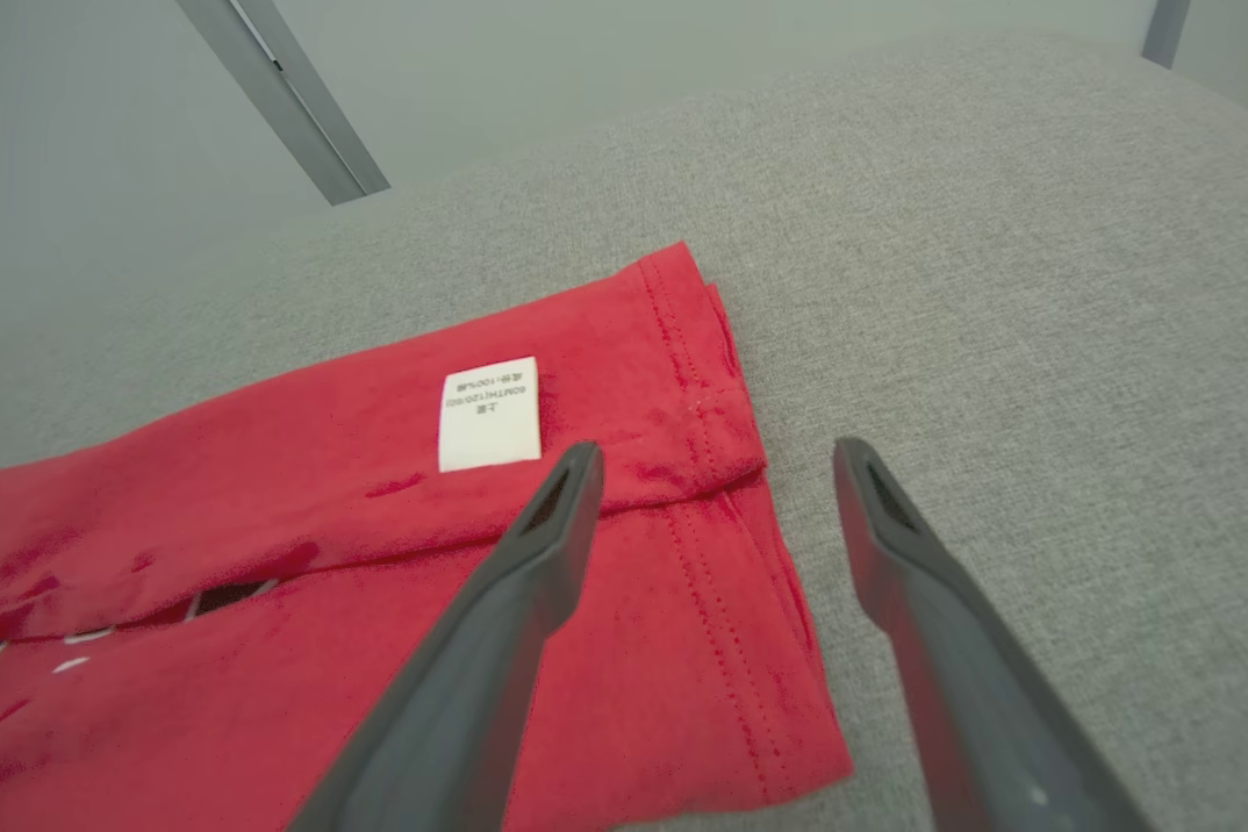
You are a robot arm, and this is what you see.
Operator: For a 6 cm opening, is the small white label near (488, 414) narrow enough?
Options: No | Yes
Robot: Yes
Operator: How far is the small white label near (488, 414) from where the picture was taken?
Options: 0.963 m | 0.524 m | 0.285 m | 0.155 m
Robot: 0.155 m
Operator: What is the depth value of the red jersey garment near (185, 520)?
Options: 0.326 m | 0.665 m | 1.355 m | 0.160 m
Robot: 0.160 m
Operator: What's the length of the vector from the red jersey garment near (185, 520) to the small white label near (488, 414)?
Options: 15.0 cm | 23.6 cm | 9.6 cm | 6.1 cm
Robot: 9.6 cm
